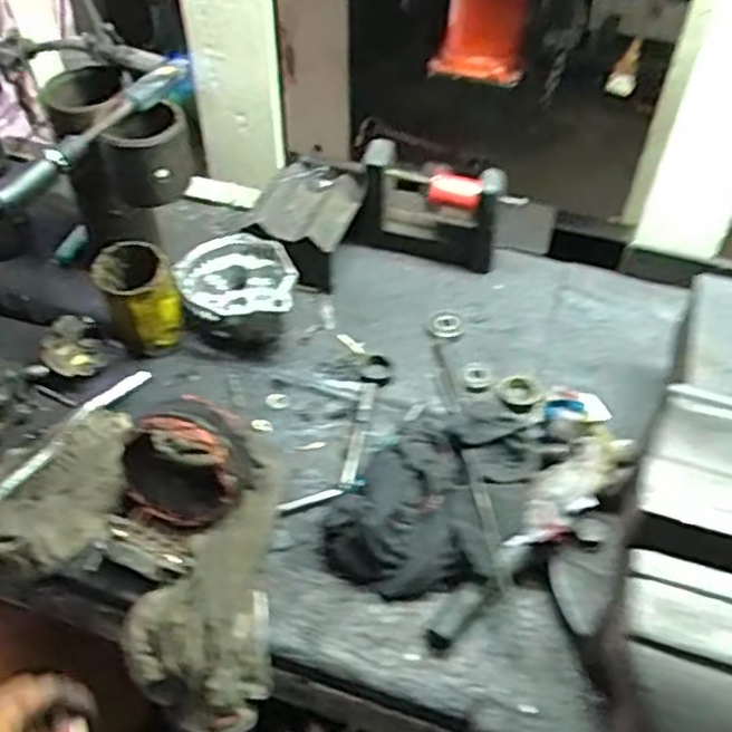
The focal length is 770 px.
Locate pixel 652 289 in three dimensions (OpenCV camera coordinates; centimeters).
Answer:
(36.7, -9.8, 98.4)

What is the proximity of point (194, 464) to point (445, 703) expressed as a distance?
12.77 inches

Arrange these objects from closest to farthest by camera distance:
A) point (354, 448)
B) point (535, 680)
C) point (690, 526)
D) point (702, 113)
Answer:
1. point (690, 526)
2. point (535, 680)
3. point (354, 448)
4. point (702, 113)

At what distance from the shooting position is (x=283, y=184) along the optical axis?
0.937 meters

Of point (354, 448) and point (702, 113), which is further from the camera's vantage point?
point (702, 113)

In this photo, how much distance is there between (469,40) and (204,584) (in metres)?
0.811

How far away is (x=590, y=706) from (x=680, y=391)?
0.885 feet

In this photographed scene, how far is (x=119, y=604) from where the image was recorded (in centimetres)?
71.1

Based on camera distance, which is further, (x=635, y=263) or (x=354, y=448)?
(x=635, y=263)

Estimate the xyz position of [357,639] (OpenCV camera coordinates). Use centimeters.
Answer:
(-0.7, 24.1, 67.7)

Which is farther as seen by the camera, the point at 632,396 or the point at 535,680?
the point at 632,396

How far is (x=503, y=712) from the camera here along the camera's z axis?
633 millimetres

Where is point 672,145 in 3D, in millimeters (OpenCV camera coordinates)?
(381, -274, 956)

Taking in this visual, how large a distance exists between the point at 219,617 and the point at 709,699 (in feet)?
1.340

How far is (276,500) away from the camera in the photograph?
2.416 ft

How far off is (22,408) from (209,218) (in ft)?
1.211

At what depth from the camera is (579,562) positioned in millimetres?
679

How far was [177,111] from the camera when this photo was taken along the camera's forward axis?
2.572 feet

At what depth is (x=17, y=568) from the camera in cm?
72.4

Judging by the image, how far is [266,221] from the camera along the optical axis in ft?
3.111

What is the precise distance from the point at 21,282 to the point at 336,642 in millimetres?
609

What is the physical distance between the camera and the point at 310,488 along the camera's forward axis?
77.3 cm

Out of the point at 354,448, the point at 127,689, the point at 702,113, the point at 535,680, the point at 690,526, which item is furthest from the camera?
the point at 127,689
